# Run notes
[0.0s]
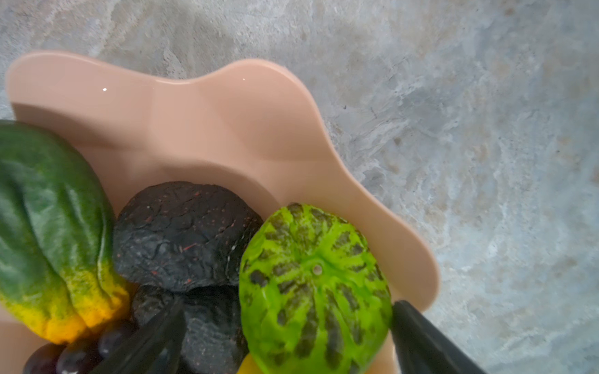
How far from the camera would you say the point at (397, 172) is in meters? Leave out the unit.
0.160
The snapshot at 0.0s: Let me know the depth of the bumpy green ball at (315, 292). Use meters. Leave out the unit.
0.081
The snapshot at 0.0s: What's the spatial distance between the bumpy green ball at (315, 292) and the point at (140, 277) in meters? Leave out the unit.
0.089
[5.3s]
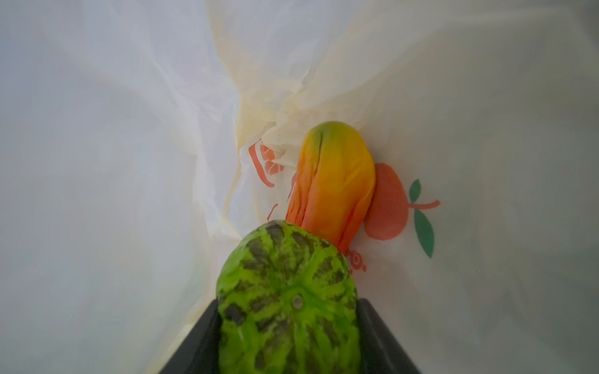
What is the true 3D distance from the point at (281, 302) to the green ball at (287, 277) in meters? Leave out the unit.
0.007
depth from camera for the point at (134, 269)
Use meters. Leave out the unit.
0.407
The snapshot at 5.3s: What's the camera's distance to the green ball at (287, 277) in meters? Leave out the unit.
0.082
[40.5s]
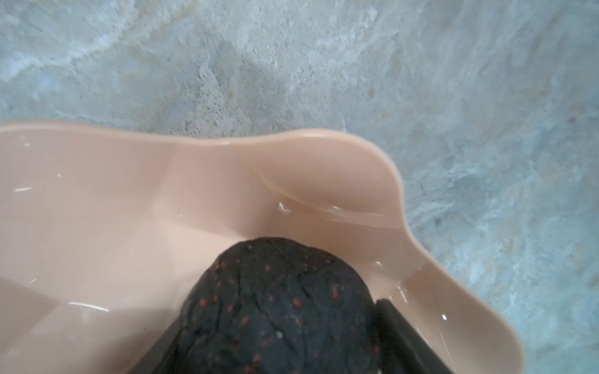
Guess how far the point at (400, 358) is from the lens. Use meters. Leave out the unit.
0.065
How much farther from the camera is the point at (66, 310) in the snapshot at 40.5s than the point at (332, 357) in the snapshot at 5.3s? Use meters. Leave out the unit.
0.035
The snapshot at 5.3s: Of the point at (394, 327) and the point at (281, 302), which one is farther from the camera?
point at (394, 327)
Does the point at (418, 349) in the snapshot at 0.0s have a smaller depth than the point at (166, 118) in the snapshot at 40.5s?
Yes.
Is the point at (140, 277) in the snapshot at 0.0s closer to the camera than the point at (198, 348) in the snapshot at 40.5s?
No.
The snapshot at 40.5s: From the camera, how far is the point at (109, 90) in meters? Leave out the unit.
0.116
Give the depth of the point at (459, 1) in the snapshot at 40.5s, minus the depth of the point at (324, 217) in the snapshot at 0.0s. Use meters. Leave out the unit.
0.023
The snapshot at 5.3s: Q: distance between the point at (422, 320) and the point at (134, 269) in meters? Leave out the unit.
0.466
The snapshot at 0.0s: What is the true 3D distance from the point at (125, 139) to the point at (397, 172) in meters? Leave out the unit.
0.168
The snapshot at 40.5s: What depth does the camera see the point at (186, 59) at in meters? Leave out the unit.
0.116
